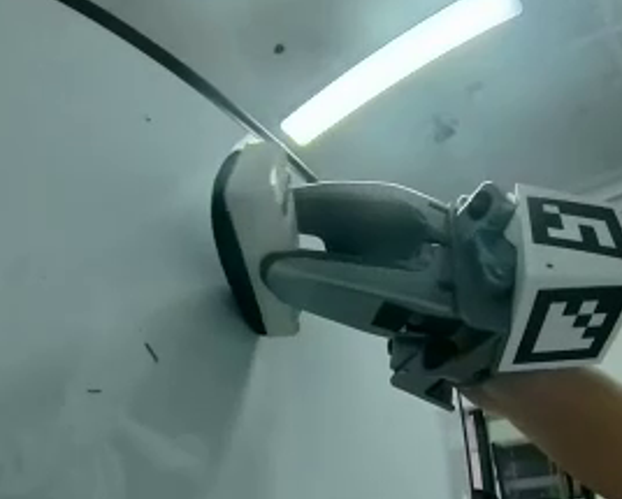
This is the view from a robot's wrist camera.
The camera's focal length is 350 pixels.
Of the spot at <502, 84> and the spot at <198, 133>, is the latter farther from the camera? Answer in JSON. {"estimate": false}
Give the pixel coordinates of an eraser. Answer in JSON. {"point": [251, 244]}
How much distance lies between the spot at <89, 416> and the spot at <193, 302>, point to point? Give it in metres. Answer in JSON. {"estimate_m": 0.09}
